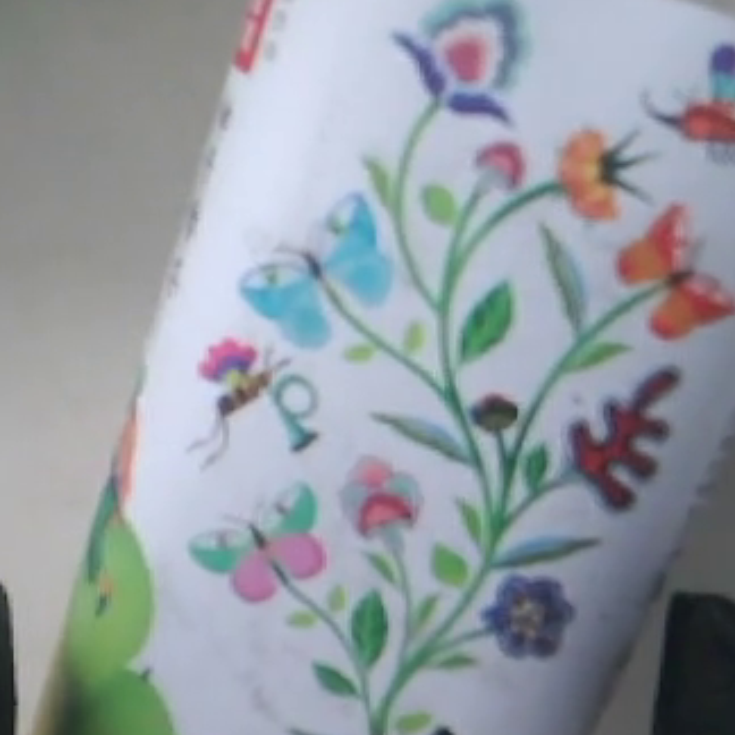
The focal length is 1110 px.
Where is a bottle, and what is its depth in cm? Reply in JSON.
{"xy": [554, 130], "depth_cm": 9.3}
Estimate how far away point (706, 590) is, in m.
0.164
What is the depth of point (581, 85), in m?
0.092
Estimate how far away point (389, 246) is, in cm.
9.9
